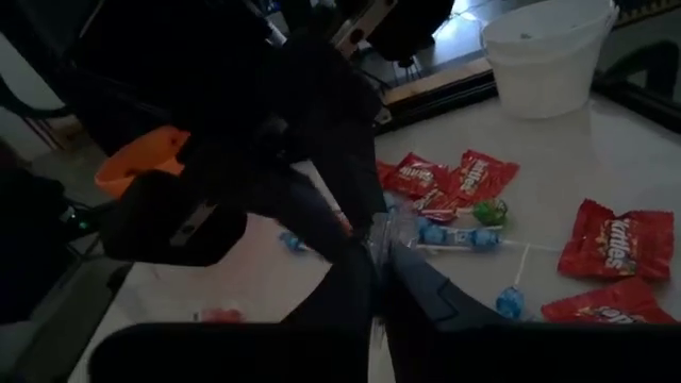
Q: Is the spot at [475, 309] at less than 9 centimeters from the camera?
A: Yep
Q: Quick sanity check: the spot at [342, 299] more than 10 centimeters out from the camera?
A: Nope
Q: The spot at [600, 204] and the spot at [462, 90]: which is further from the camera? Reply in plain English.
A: The spot at [462, 90] lies farther out.
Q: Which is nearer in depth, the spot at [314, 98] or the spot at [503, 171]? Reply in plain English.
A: The spot at [314, 98] is nearer.
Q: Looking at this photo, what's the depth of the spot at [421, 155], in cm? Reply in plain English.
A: Depth: 50.2 centimeters.
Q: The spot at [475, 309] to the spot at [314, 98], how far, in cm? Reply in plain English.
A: Best guess: 9.1 centimeters.
